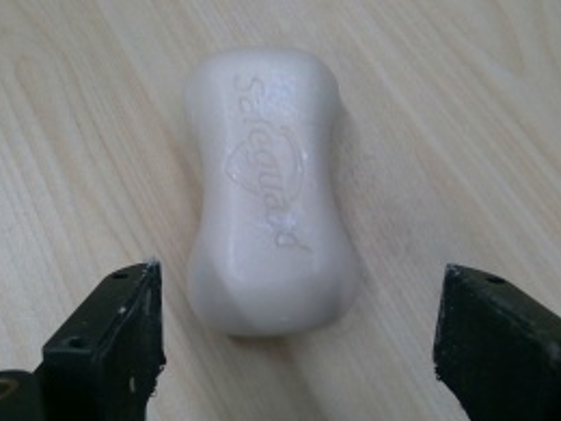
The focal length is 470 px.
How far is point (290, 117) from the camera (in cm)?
14.1
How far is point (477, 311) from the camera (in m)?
0.084
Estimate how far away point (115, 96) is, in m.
0.172
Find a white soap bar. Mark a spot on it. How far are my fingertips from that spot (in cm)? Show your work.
Where the fingertips would meet: pixel (290, 286), depth: about 11.2 cm
White soap bar: pixel (275, 266), depth: about 13.1 cm
Forward = object depth - fingertip depth = 13.1 - 11.2 = 1.9 cm
Right of the fingertips: about -0.3 cm
Down from the fingertips: about -0.4 cm
Total distance = sqrt(forward^2 + right^2 + down^2) = sqrt(1.9^2 + (-0.3)^2 + (-0.4)^2) = 2.0 cm
